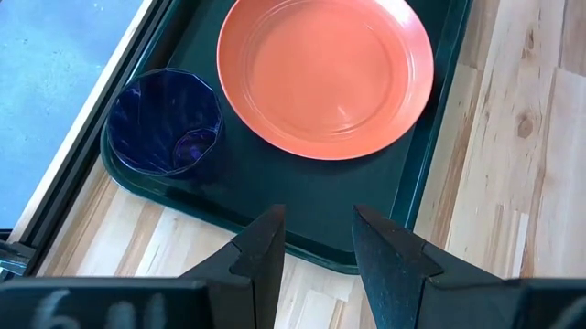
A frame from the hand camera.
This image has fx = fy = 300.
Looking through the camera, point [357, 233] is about 0.10 meters away.
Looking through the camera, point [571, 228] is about 0.35 meters away.
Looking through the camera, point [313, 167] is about 0.35 meters away.
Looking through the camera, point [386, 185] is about 0.34 meters away.
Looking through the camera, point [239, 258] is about 0.07 meters away.
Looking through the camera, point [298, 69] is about 0.37 meters away.
